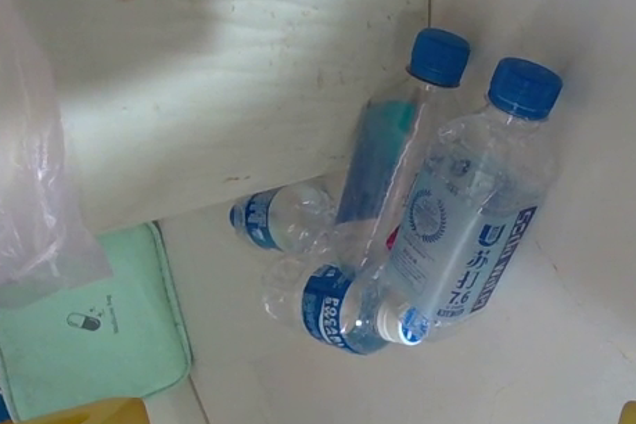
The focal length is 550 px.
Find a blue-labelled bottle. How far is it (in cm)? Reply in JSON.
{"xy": [484, 179], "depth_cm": 26.2}
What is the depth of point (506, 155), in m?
0.261
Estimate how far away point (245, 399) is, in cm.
68.0
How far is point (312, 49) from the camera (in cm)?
27.7
